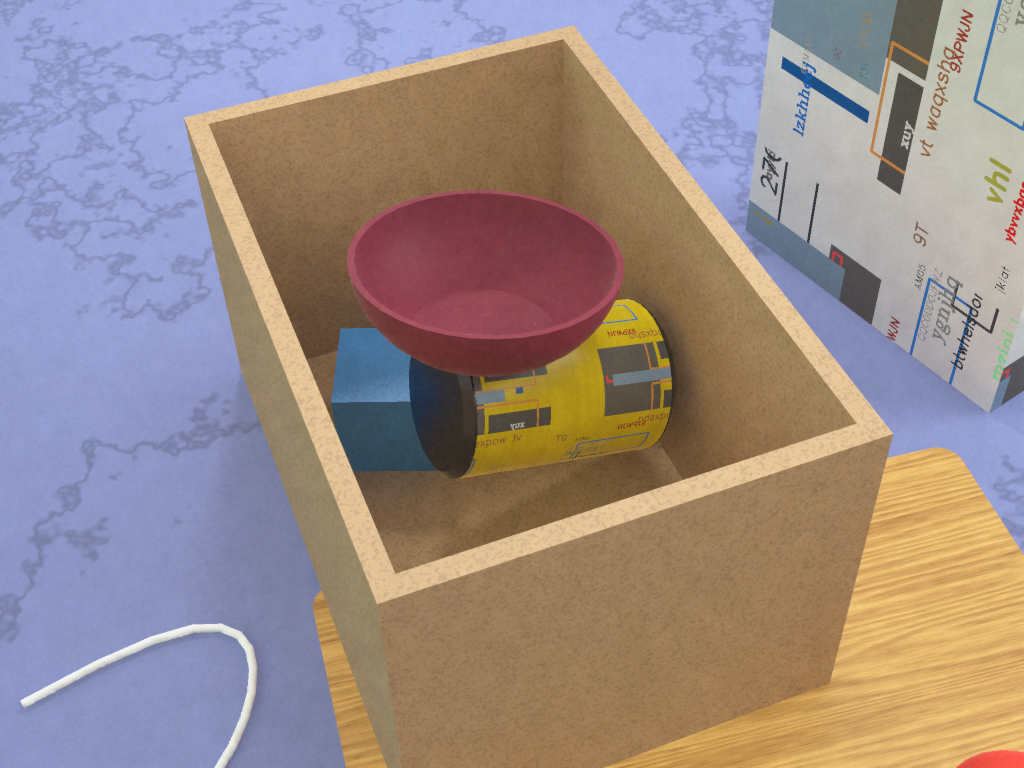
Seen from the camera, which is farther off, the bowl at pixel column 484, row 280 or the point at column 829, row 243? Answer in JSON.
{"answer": "point at column 829, row 243"}
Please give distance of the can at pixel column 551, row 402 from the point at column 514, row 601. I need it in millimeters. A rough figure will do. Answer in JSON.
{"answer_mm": 153}
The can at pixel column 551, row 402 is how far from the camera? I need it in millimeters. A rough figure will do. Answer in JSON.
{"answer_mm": 647}
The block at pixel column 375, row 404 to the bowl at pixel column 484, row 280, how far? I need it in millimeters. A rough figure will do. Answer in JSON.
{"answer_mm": 88}
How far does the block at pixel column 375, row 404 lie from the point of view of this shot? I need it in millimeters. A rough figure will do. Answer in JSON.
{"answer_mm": 705}
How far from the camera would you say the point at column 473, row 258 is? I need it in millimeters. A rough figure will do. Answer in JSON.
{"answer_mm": 668}
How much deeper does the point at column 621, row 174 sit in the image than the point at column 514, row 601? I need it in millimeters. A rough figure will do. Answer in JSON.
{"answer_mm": 181}
